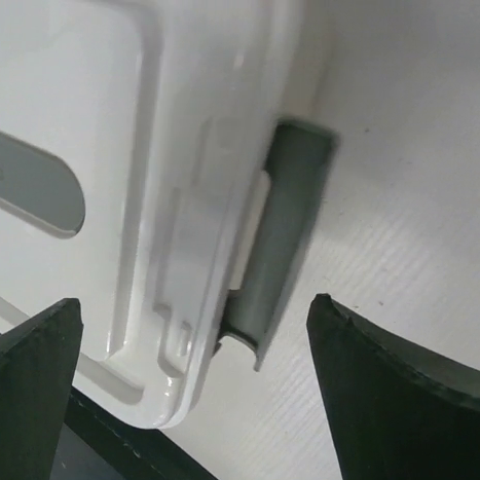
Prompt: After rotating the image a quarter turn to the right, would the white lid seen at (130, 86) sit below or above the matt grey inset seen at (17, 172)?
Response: below

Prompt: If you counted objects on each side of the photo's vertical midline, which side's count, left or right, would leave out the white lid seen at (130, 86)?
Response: right

